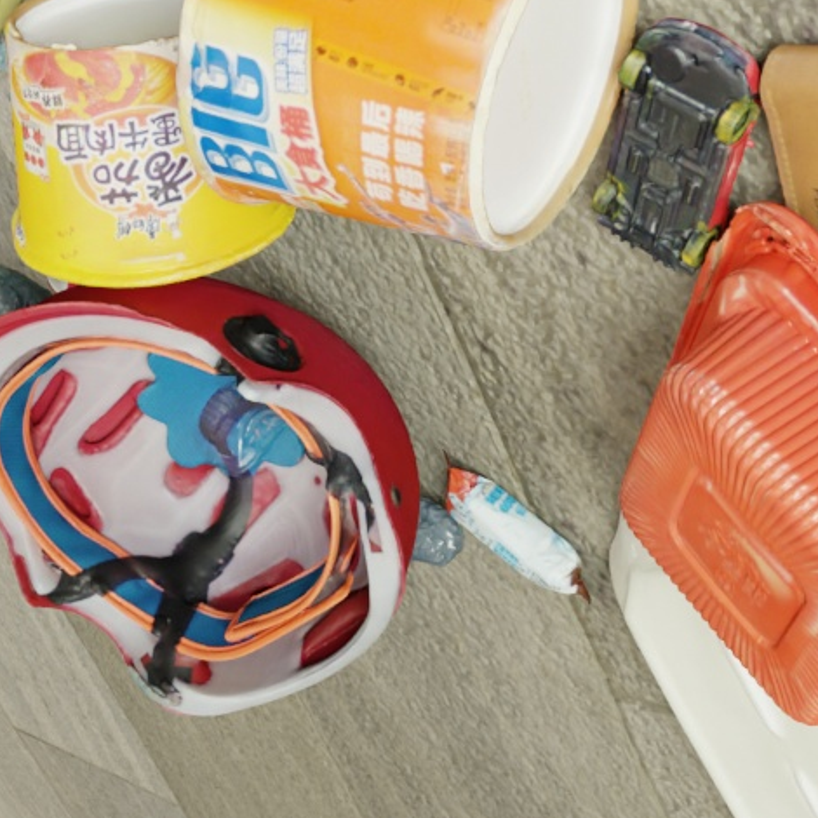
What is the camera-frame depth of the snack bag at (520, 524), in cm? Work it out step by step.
Opposite edges: (446, 480), (589, 596)
Physical span across the view ≈ 9.3 cm
Span in pixels = √((589 − 446)² + (596 − 480)²) = 184 px
Focal length ≈ 1600 px
Distance = focal length × physical span / span in pixels = 1600 × 9.3 / 184 = 80.9 cm
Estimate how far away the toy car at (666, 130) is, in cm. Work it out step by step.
Opposite edges: (709, 26), (643, 250)
Physical span across the view ≈ 8.5 cm
Span in pixels = √((709 − 643)² + (250 − 26)²) = 234 px
Distance = focal length × physical span / span in pixels = 1600 × 8.5 / 234 = 58.1 cm
